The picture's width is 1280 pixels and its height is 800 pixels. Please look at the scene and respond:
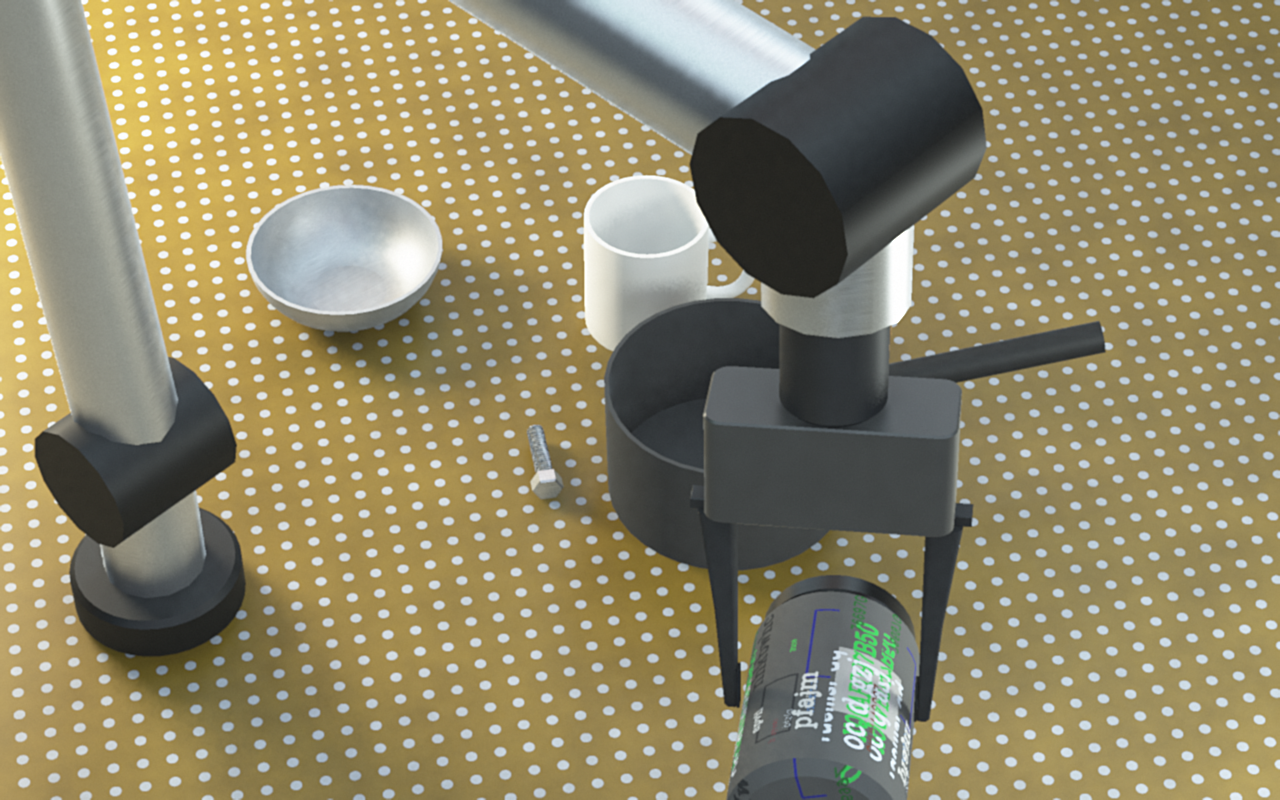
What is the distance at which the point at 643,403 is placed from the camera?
76.30 inches

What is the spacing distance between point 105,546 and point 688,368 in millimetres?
429

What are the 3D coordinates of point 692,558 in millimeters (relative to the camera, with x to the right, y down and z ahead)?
(35, 106, 1853)

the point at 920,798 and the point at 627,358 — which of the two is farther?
the point at 627,358

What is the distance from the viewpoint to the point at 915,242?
2.094 m

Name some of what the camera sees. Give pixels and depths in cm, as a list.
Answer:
- bowl (344, 256): 207.1 cm
- bolt (545, 473): 189.3 cm

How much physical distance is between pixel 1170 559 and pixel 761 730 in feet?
2.118

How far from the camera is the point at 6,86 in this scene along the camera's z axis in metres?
1.526

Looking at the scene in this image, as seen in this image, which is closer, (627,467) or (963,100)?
(963,100)

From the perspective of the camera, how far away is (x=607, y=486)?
1.911 meters

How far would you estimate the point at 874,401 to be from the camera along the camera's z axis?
121.5 centimetres

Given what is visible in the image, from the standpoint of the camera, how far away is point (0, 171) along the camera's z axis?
2147mm

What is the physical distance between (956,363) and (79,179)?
60.6 cm

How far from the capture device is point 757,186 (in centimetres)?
113.8

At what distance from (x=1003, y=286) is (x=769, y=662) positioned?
2.555ft

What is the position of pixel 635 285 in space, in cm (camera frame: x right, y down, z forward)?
(-0.3, -8.1, 195.3)

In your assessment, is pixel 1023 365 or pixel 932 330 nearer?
pixel 1023 365

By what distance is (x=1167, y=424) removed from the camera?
1.957 m
